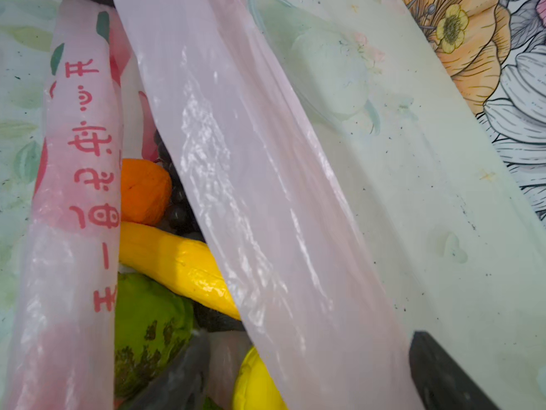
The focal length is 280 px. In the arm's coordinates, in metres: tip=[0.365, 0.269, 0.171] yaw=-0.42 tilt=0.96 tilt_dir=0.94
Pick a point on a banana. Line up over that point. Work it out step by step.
Banana: pixel (179, 262)
Where the gripper would land: (251, 344)
Offset right in the picture ≈ -0.058 m
Offset up in the picture ≈ 0.043 m
Picture right, in the arm's axes = (cos(yaw), sin(yaw)) = (cos(-0.42), sin(-0.42)) = (0.913, -0.408)
Picture up, in the arm's axes = (-sin(yaw), cos(yaw)) = (0.408, 0.913)
Move = offset right × picture right + offset up × picture up = -0.058 × (0.913, -0.408) + 0.043 × (0.408, 0.913) = (-0.035, 0.063) m
Goal = tip + move = (0.365, 0.269) + (-0.035, 0.063) = (0.330, 0.332) m
Distance to move = √((-0.035)² + 0.063²) = 0.072 m
Lined up before moving (within 0.02 m)? 0.072 ≥ 0.02, so no
